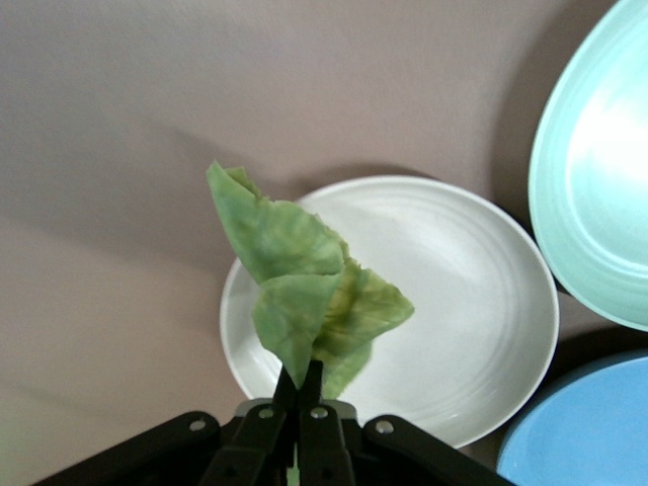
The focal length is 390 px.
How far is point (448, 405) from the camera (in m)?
0.26
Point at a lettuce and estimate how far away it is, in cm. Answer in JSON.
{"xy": [322, 306], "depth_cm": 14.4}
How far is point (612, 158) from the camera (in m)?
0.20
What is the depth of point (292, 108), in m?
0.21
